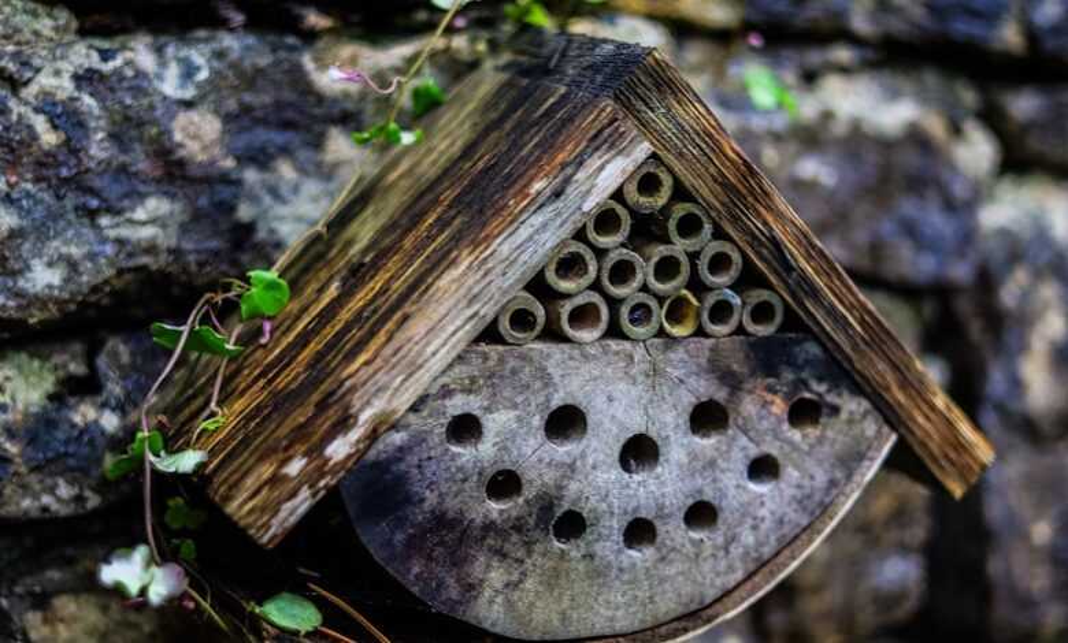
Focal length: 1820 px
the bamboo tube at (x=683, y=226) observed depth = 54 cm
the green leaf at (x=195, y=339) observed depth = 54 cm
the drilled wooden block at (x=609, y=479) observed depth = 54 cm
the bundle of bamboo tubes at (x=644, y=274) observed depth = 53 cm
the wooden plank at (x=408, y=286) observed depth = 51 cm
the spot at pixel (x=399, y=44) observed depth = 66 cm
